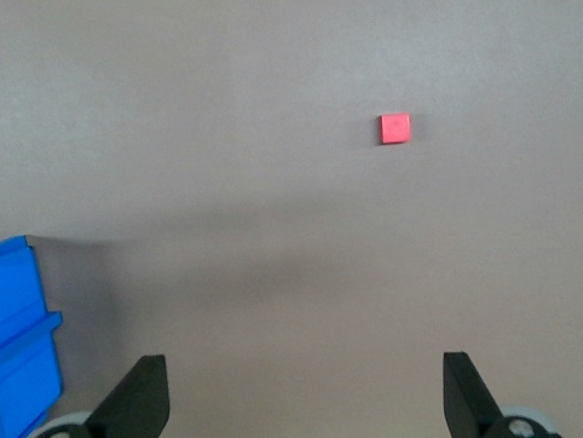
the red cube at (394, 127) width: 0.043m
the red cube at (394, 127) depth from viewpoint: 0.594m
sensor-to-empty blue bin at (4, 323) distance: 0.576m
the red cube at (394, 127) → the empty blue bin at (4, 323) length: 0.545m
